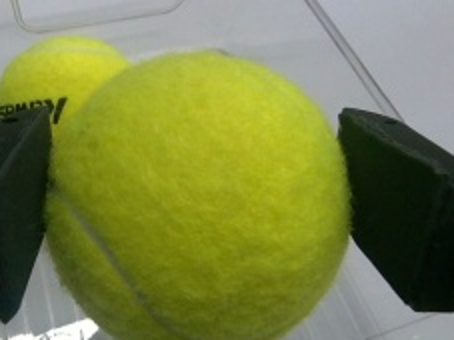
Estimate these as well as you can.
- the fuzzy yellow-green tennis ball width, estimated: 55 millimetres
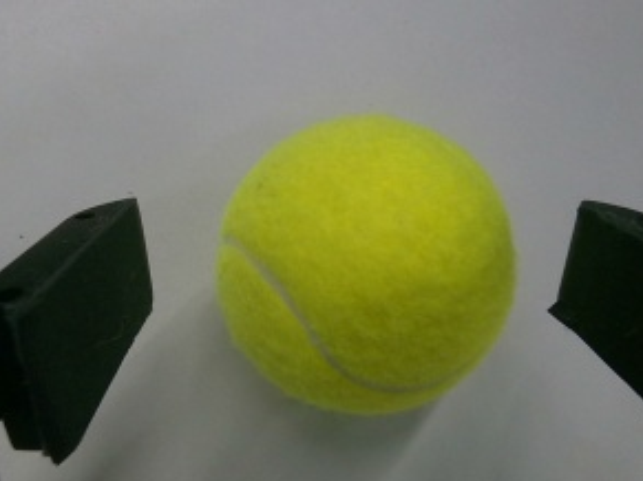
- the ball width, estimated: 58 millimetres
